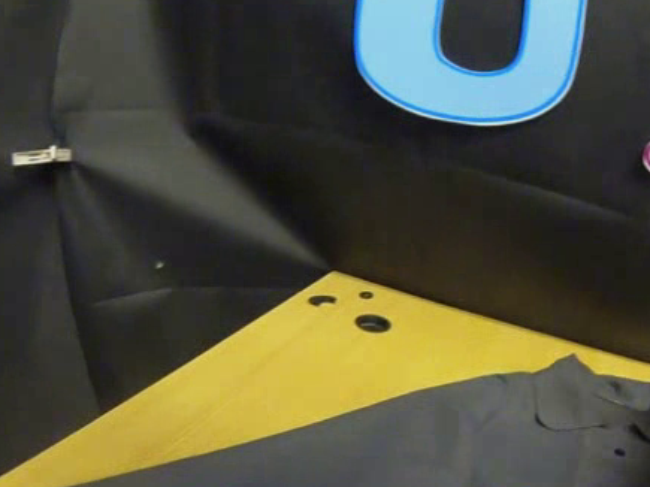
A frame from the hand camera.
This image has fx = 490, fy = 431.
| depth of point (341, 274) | 0.859 m. |
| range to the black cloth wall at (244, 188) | 0.822 m. |
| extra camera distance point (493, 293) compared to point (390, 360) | 0.097 m. |
